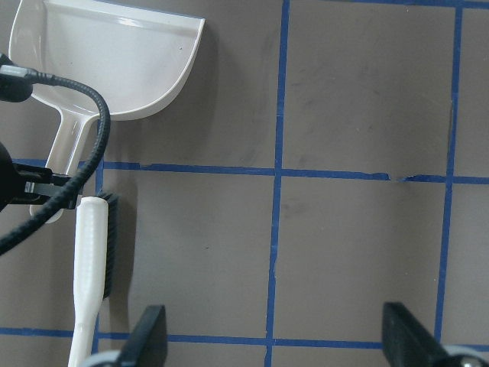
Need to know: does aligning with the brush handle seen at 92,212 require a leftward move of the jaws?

Yes

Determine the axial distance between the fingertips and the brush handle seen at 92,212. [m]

0.274m

